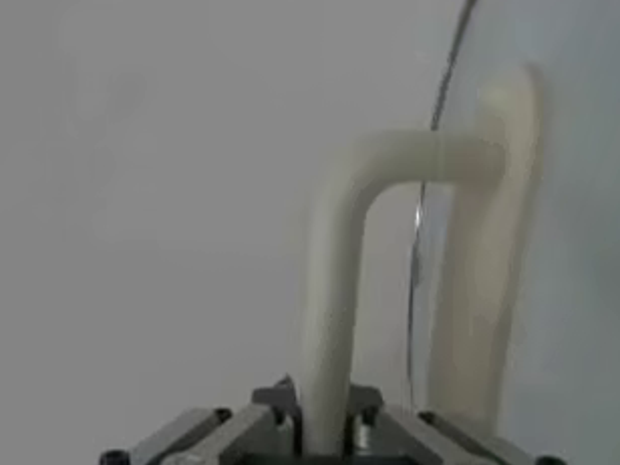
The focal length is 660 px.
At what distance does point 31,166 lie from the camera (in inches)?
18.80

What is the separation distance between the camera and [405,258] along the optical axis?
20.06 inches

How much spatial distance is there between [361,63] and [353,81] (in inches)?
0.53

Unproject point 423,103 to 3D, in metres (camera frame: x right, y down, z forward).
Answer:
(0.079, -0.090, 0.468)

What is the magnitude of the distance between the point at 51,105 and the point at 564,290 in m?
0.357

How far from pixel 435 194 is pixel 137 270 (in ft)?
0.766

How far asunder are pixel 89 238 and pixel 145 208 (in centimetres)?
5.1

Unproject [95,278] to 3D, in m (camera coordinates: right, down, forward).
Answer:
(-0.167, 0.036, 0.510)

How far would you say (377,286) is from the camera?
517 millimetres

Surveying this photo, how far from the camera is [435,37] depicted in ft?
1.484

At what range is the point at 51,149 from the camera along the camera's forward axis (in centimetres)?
47.4

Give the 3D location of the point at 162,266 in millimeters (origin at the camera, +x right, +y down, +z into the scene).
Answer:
(-114, 26, 508)

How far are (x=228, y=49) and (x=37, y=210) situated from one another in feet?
0.616

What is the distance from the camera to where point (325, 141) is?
1.563ft

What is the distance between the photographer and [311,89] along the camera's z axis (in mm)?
463

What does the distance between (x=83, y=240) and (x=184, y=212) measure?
0.267 feet

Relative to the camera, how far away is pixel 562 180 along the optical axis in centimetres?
32.9

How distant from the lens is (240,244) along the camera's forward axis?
503mm
